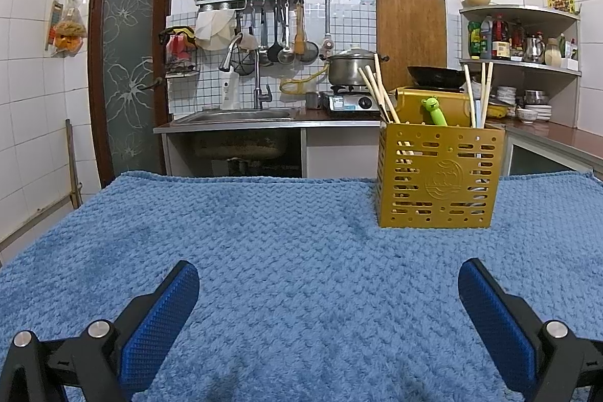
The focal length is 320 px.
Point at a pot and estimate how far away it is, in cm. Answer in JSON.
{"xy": [345, 65], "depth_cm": 133.6}
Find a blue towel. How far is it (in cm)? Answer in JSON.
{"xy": [328, 374], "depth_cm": 17.8}
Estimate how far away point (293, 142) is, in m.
1.32
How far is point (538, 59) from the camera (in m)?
1.33
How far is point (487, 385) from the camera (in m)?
0.16
